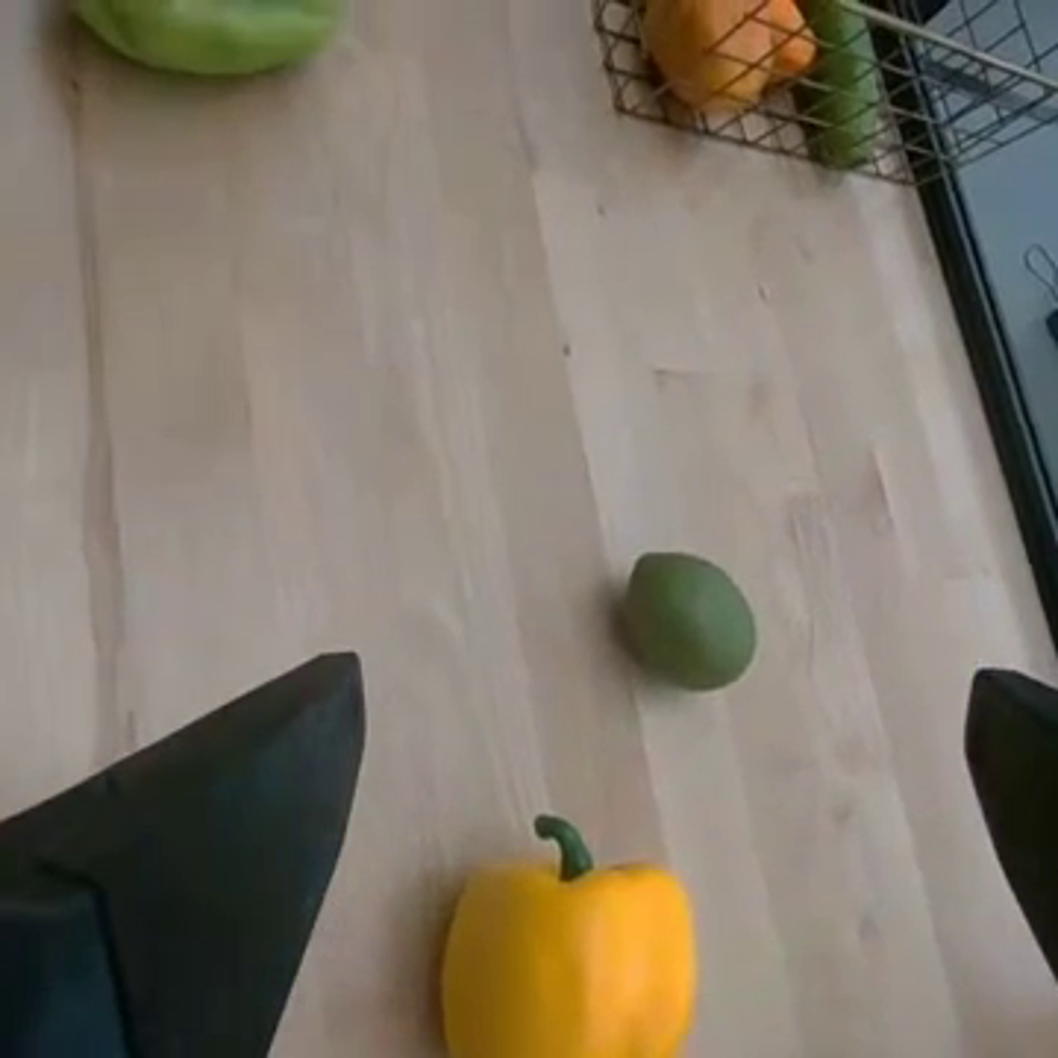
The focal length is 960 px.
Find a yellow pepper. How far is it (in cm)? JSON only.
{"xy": [571, 971], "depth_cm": 27.2}
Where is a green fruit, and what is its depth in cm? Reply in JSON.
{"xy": [689, 627], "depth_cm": 37.0}
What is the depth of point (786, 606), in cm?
45.2
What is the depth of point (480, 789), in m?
0.346
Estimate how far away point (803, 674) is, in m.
0.446
